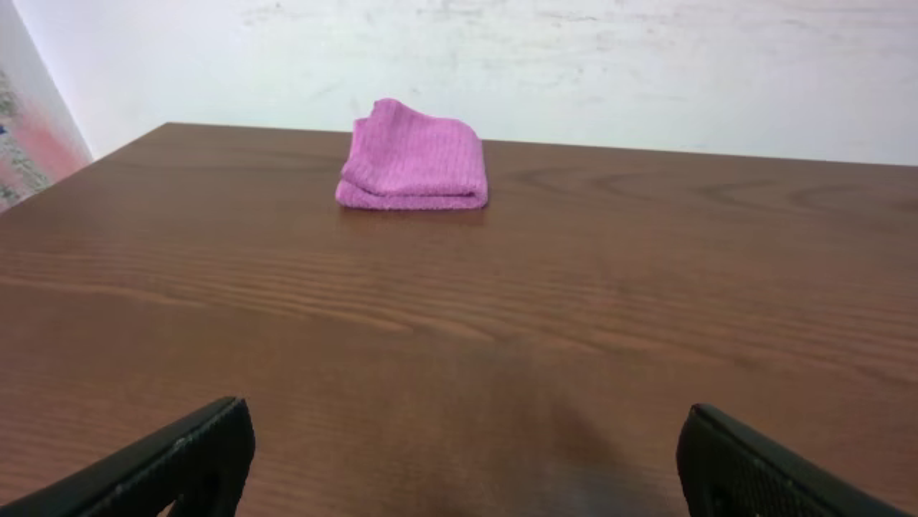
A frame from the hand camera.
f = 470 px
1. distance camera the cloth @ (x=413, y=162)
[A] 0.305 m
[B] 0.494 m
B
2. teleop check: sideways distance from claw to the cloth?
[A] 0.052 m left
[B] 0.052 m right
A
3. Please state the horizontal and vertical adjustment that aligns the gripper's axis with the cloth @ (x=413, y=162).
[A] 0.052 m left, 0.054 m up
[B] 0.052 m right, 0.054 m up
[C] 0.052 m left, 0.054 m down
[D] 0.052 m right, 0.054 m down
C
